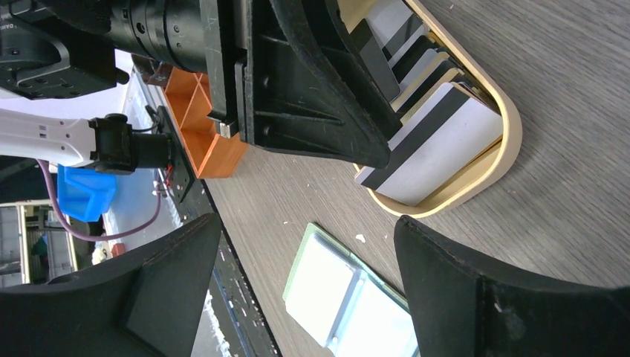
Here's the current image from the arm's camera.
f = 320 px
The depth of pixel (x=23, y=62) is 0.192 m.
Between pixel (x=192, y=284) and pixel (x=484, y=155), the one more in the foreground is pixel (x=192, y=284).
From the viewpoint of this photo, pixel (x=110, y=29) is 0.185 m away.
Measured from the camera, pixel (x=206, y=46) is 0.158 m away.
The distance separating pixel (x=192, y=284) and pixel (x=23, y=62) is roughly 0.187 m.
